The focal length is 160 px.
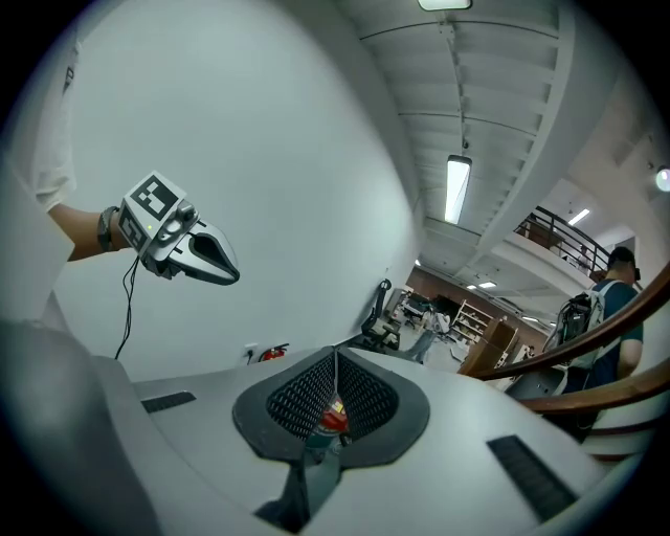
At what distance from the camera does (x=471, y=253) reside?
3168 millimetres

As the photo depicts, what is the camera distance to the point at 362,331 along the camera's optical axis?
2.076 m

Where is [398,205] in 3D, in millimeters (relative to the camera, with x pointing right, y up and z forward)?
(685, 711, 1626)

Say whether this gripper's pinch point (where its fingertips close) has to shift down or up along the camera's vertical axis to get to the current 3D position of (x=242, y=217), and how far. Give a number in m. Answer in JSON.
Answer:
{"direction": "up", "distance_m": 0.273}

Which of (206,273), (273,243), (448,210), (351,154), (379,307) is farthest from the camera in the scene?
(379,307)

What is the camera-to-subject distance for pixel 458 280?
5.126 m

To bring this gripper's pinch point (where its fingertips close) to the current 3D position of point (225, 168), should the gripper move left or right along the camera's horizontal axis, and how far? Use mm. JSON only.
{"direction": "left", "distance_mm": 403}

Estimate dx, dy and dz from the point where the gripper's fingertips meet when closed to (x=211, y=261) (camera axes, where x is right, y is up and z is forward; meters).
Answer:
(-0.174, 0.065, 0.089)

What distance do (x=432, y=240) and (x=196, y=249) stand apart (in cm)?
460.3

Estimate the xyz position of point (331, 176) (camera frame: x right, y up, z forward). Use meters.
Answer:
(-0.030, 0.533, 0.828)

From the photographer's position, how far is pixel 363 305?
2.080 meters

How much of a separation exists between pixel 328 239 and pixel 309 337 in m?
0.921

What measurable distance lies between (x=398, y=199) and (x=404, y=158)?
16.89 inches

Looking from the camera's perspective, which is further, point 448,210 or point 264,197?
point 448,210

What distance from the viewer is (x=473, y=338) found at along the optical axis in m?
4.634

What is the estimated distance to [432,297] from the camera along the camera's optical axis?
229.44 inches

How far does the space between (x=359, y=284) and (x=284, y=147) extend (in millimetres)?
1399

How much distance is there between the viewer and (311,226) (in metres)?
0.887

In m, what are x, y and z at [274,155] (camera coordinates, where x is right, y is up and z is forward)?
(-0.262, 0.486, 0.564)

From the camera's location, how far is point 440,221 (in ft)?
8.646

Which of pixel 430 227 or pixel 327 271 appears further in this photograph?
pixel 430 227

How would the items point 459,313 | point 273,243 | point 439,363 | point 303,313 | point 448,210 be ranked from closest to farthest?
point 273,243, point 303,313, point 448,210, point 439,363, point 459,313

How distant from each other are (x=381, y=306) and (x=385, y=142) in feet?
6.529

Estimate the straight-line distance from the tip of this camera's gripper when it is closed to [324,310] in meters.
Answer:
1.313

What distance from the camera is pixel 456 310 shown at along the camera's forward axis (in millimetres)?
5299

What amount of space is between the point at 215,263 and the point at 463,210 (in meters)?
2.836

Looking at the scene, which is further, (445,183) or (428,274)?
(428,274)
